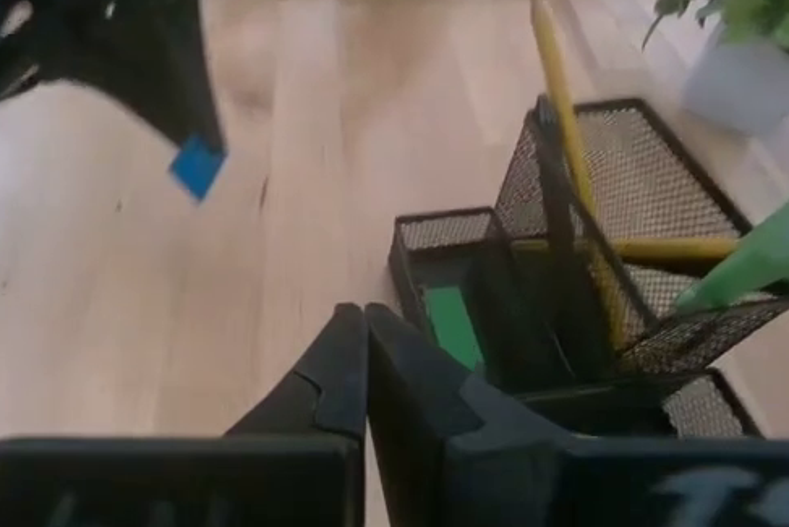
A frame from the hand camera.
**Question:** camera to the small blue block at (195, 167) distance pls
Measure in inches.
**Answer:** I'd say 9.7 in.

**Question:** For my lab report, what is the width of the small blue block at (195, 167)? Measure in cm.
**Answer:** About 2.0 cm, judging by the image.

